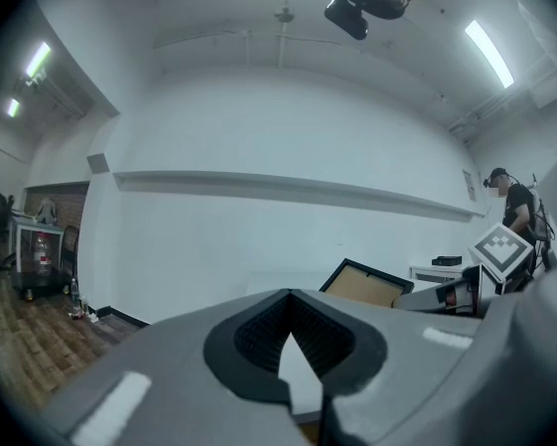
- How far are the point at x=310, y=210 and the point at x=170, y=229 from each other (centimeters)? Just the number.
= 113.3
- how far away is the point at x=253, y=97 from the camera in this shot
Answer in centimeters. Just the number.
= 113.3
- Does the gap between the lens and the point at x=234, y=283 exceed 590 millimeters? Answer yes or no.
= Yes.
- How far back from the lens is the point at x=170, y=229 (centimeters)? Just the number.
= 106.9
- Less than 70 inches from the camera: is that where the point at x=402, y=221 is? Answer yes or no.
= Yes.
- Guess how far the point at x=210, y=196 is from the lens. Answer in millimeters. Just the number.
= 1119
